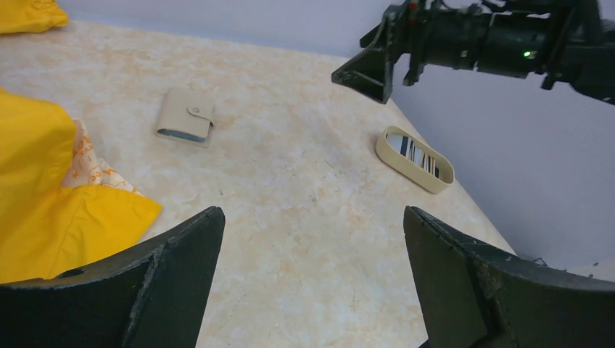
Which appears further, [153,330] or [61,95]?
[61,95]

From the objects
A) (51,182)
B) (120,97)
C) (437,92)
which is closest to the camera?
(51,182)

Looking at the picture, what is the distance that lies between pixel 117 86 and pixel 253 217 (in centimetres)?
29.9

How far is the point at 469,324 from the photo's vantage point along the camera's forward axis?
0.085m

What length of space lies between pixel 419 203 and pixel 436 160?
0.142 metres

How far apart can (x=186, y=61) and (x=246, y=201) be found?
323mm

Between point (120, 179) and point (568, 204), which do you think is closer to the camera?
point (120, 179)

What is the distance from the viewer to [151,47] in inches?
22.79

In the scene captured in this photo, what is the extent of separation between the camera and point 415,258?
0.130 m

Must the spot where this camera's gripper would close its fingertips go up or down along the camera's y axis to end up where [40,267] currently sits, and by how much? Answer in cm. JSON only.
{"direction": "down", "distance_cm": 6.4}

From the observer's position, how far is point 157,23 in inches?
24.19

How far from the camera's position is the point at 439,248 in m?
0.106

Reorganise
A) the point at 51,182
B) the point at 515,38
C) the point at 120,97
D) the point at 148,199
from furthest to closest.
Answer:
the point at 120,97 > the point at 148,199 > the point at 51,182 > the point at 515,38

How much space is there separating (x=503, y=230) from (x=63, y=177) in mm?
895

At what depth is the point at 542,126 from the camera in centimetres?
69.8

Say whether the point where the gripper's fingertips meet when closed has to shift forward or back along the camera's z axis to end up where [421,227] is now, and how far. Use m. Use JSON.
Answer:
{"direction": "back", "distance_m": 0.025}

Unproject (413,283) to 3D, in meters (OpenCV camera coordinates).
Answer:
(0.166, 0.180, 0.515)

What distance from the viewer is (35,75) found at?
1.419ft

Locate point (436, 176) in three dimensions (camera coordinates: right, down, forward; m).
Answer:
(0.289, 0.006, 0.727)

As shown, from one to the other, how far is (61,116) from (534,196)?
0.881 metres

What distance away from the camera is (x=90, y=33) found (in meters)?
0.530

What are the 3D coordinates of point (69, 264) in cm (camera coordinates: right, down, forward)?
(-23.0, 8.6, 29.3)

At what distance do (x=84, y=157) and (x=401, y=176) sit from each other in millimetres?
566

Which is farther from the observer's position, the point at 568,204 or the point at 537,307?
the point at 568,204

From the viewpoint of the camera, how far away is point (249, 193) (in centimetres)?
47.7

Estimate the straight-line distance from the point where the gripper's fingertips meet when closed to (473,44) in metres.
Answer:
0.267

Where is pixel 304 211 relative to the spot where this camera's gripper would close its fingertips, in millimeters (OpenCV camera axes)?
(-13, 40, 355)
